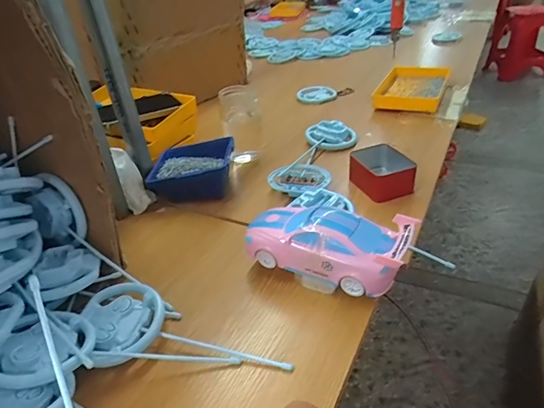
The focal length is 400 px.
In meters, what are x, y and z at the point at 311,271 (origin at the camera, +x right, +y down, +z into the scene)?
(0.046, 0.079, 0.473)

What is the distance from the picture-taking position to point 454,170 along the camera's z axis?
1.781m

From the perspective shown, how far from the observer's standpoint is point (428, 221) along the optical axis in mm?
1605

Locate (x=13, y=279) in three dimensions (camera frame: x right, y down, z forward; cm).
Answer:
(-27.5, 8.0, 42.8)

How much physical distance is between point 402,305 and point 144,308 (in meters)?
1.074

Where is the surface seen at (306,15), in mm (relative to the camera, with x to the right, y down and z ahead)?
(171, -937, 1991)

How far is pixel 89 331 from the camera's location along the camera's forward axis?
436mm

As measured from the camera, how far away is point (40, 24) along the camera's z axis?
1.256 ft

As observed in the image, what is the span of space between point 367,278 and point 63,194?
1.259 ft

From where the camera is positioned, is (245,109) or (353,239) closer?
(353,239)

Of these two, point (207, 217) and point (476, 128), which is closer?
point (207, 217)

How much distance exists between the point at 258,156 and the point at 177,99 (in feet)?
0.676

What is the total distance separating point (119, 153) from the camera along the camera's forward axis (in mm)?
669

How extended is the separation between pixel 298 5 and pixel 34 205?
1.743 meters

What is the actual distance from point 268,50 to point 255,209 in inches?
36.49

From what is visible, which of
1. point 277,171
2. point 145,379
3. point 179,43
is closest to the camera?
point 145,379

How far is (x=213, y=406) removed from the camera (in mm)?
388

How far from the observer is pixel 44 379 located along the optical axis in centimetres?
38.3

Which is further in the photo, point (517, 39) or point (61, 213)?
point (517, 39)

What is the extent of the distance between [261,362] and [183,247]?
248 mm

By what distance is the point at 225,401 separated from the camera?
1.285 feet

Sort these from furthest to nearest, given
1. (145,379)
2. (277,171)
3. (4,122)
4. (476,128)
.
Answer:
(476,128), (277,171), (4,122), (145,379)

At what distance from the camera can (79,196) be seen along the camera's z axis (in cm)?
50.9
